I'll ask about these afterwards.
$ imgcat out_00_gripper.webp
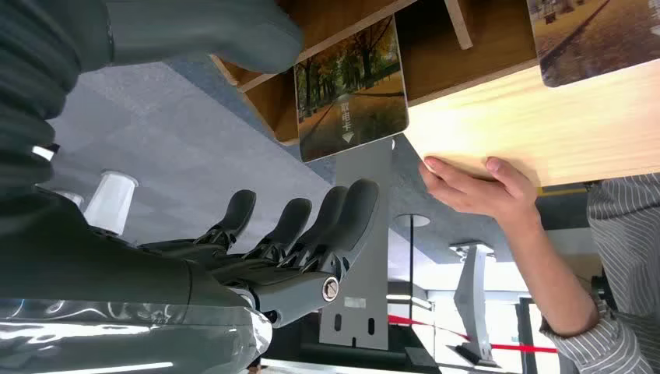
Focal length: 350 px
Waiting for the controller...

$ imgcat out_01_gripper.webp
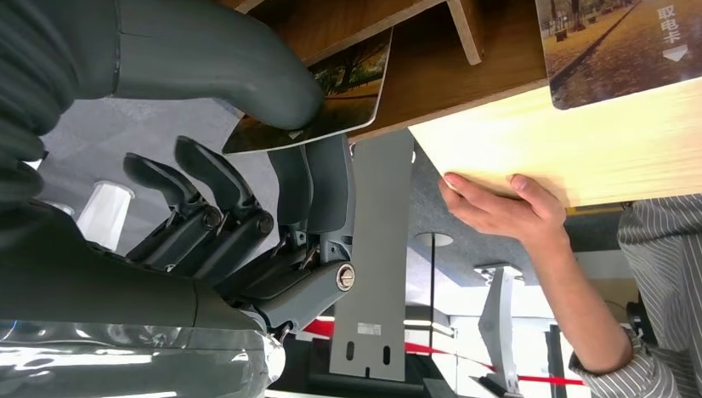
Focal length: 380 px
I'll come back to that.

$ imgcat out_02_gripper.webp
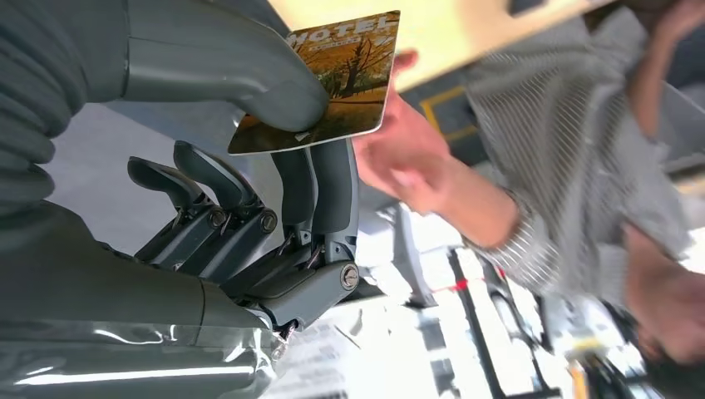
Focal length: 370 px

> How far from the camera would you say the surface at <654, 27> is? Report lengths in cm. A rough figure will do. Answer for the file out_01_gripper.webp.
Close to 8cm.
